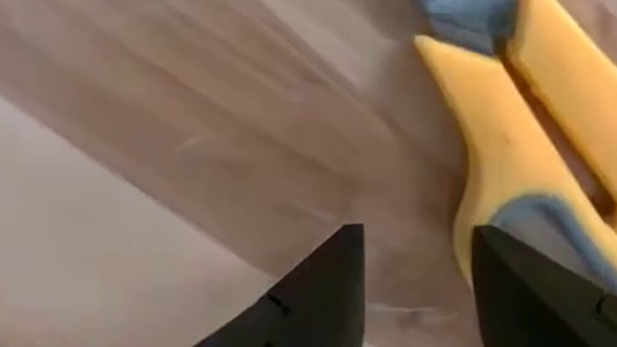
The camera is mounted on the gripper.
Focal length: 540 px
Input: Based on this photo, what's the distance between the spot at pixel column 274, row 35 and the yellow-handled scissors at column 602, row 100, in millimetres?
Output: 66 millimetres
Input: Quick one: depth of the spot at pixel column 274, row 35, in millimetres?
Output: 104 millimetres
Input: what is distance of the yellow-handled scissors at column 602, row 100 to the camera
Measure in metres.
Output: 0.10 metres
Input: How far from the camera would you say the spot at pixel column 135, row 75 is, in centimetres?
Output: 11 centimetres
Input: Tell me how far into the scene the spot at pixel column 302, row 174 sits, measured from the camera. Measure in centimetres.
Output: 12 centimetres
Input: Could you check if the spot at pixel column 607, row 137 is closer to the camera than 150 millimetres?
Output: yes
